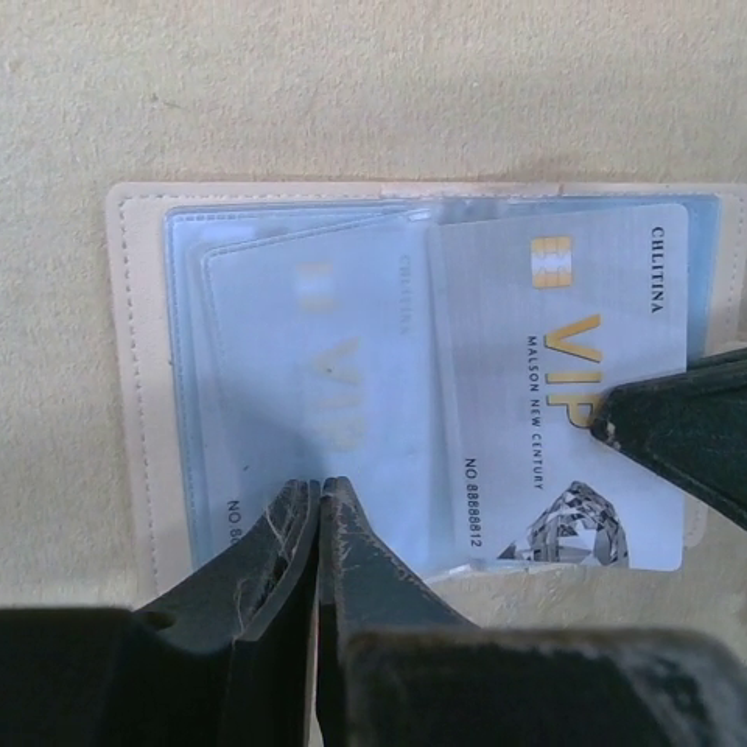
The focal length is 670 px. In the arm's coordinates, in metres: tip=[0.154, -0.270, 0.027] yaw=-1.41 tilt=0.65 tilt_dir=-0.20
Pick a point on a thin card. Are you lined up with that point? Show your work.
Thin card: pixel (557, 287)
Where the gripper would land if lowered straight down: (306, 467)
Error right in the picture ≈ 0.058 m
Error up in the picture ≈ 0.043 m
Picture right, in the arm's axes = (cos(yaw), sin(yaw)) = (cos(-1.41), sin(-1.41)) = (0.160, -0.987)
Picture up, in the arm's axes = (-sin(yaw), cos(yaw)) = (0.987, 0.160)
Move = error right × picture right + error up × picture up = 0.058 × (0.160, -0.987) + 0.043 × (0.987, 0.160) = (0.052, -0.050) m
New position = tip + move = (0.154, -0.270) + (0.052, -0.050) = (0.206, -0.320) m
Distance to move = √(0.052² + (-0.050)²) = 0.072 m
Lined up (within 0.02 m)? 0.072 ≥ 0.02, so no
